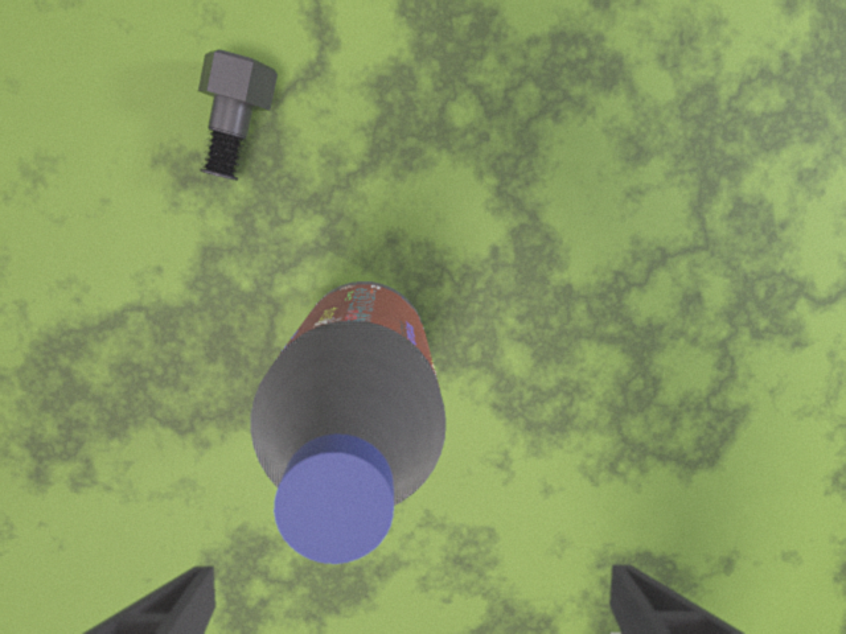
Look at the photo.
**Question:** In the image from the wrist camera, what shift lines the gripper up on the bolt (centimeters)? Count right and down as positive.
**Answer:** (-8.7, -11.8)

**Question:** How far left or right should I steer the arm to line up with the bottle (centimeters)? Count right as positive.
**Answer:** -1.8

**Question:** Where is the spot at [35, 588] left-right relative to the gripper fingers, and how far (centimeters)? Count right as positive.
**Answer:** -22.1

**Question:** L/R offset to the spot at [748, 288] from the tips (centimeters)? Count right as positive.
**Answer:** 19.0

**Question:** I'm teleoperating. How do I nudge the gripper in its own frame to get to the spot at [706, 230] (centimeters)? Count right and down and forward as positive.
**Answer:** (16.3, -5.7, 24.7)

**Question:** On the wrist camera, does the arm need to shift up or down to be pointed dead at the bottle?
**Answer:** up

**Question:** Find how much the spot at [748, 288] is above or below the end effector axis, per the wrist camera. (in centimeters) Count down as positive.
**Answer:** -2.4

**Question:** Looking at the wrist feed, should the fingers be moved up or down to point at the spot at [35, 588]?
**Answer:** down

